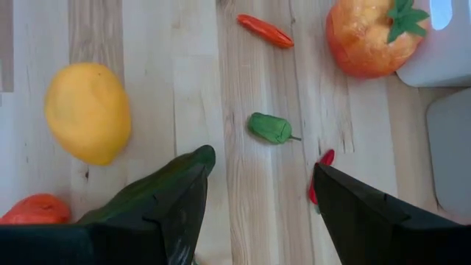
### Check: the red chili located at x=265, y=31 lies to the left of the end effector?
No

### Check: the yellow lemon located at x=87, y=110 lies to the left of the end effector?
Yes

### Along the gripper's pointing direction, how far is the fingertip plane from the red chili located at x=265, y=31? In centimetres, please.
15.3 centimetres or so.

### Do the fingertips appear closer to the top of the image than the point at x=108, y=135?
No.

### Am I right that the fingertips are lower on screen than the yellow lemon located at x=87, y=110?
Yes.

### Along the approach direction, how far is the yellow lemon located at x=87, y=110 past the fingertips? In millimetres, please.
62 millimetres from the fingertips.

